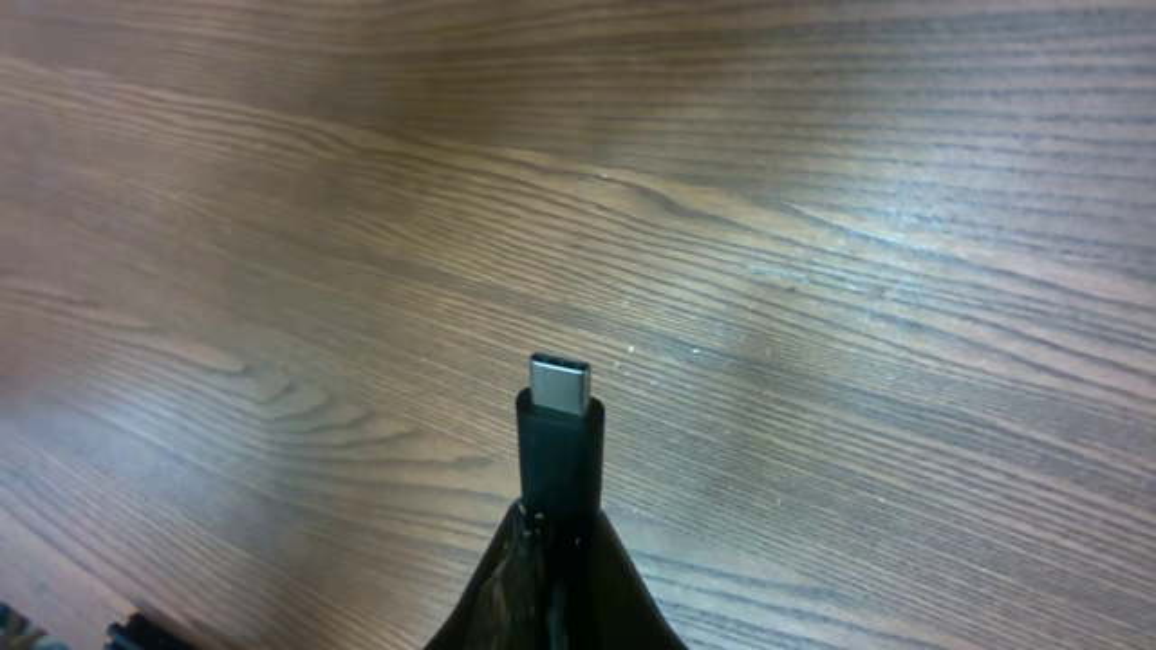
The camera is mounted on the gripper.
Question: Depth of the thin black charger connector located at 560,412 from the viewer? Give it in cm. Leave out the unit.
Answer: 8.1

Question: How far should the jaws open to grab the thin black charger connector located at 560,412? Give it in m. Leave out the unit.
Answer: 0.012

